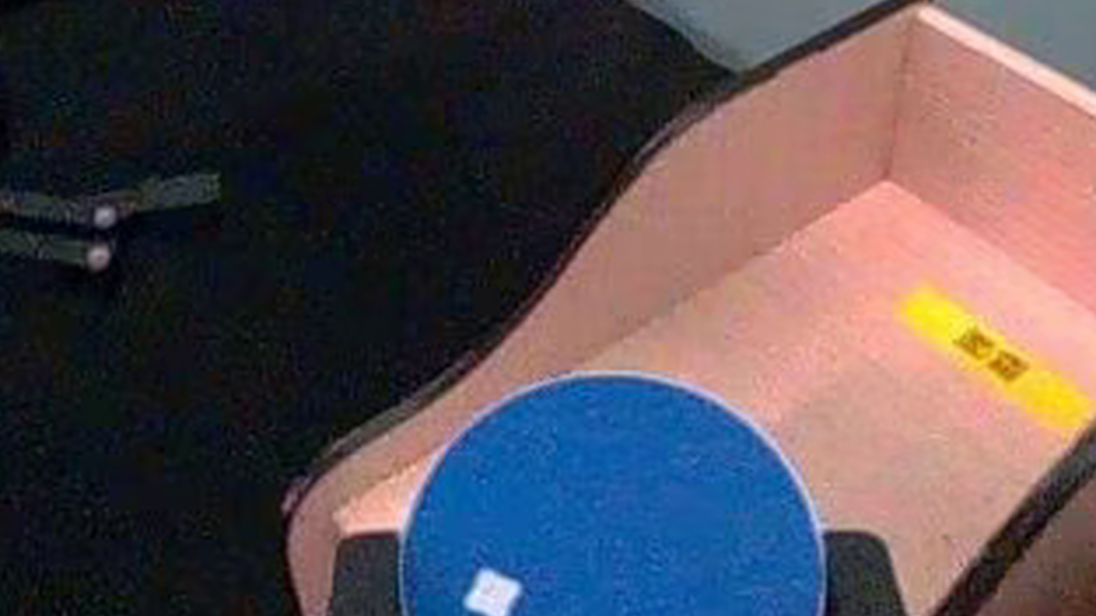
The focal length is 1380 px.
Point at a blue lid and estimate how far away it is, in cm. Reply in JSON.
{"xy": [614, 547], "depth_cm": 15.2}
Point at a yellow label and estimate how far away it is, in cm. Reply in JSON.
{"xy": [1027, 383], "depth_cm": 31.0}
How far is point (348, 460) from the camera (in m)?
0.285
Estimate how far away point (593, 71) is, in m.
0.550
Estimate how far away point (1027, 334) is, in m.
0.321
